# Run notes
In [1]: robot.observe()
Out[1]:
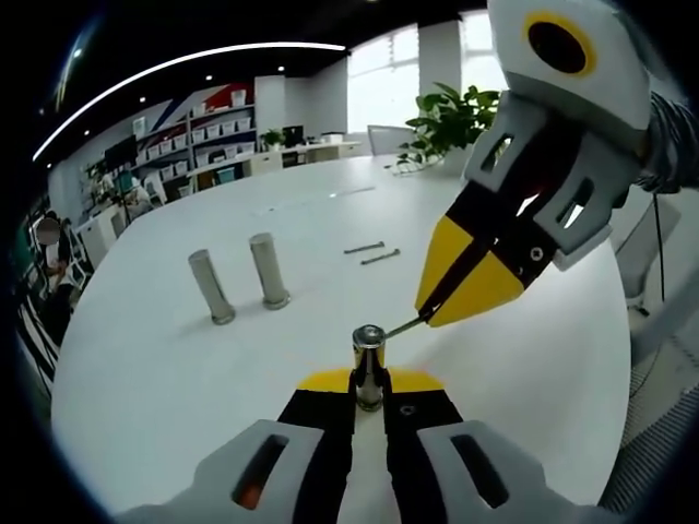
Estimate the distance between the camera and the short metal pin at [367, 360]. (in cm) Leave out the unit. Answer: 9.5
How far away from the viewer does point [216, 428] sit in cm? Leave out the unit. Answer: 9.6
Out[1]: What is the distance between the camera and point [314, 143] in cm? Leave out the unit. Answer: 339.3
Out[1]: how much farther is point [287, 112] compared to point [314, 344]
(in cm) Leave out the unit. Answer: 412.9
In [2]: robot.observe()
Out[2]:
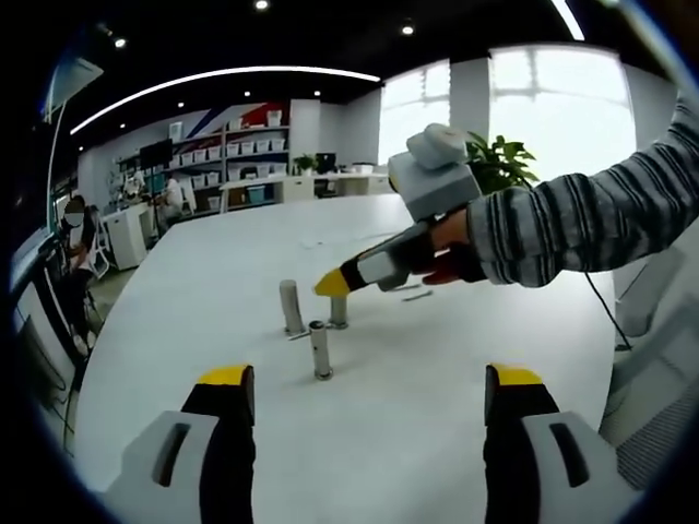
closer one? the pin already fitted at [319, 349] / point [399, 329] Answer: pin already fitted at [319, 349]
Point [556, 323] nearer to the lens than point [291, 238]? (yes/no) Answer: yes
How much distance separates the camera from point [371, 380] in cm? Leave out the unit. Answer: 19.8
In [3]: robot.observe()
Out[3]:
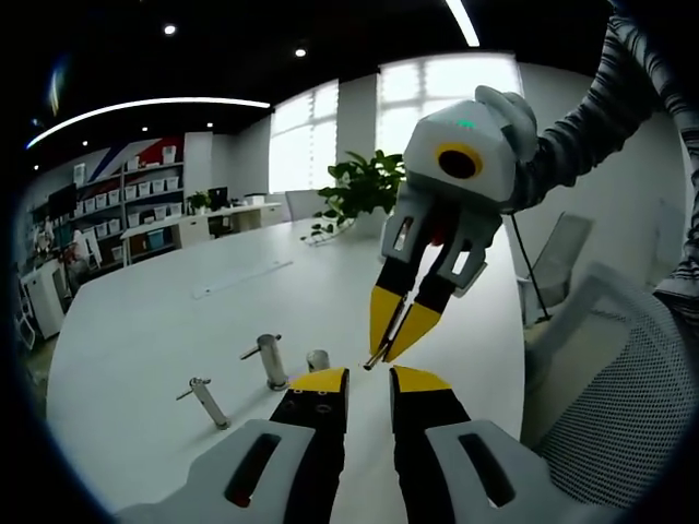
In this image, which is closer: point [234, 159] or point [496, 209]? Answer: point [496, 209]
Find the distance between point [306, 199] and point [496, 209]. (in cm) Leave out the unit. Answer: 149.3
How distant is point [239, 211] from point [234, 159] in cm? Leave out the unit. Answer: 294.9
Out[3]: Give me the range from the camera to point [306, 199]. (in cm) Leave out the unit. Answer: 148.7
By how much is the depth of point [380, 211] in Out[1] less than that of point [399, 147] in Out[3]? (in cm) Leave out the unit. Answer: 215.6
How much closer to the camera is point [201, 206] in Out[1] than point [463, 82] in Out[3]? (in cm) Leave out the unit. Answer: 135.7
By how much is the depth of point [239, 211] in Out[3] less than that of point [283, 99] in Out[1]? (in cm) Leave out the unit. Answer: 109.4
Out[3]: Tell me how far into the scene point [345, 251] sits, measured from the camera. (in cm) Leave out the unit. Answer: 73.4
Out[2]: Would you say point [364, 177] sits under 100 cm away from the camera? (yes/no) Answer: no
